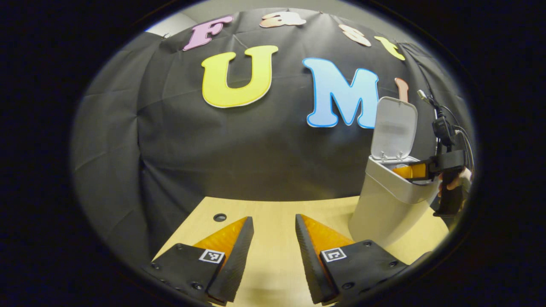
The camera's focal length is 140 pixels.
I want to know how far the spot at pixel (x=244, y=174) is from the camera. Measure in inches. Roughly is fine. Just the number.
22

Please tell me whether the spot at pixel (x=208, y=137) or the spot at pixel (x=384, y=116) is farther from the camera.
spot at pixel (x=208, y=137)

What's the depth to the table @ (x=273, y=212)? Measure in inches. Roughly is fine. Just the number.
21

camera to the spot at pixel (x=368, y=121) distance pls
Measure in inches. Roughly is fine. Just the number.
18

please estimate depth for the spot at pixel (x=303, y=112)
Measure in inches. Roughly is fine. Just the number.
19

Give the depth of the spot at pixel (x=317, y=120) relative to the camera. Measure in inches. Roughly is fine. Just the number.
19

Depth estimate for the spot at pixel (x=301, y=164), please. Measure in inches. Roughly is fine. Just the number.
21

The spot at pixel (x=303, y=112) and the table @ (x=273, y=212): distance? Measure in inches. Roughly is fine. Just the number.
19

